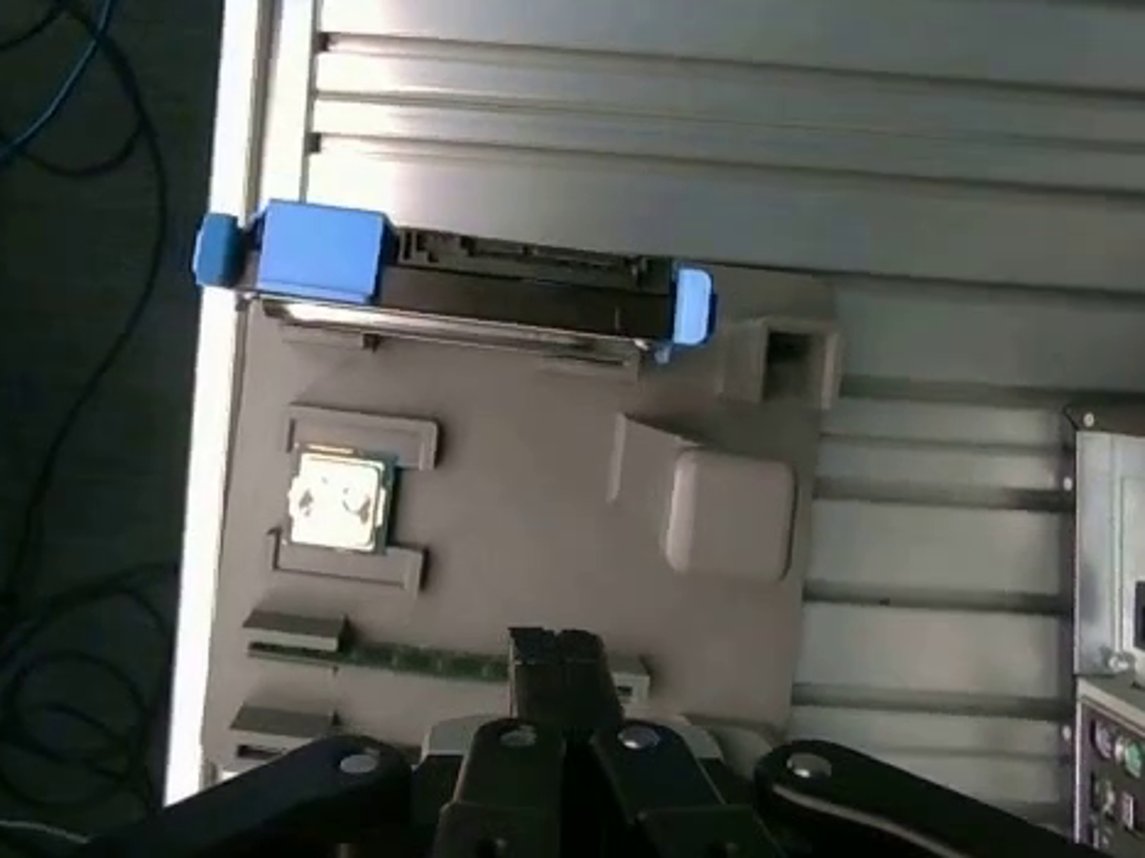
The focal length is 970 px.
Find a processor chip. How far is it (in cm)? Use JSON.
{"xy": [339, 496], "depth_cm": 35.2}
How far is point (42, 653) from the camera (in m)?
1.19
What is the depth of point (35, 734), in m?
1.19
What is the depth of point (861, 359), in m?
0.37
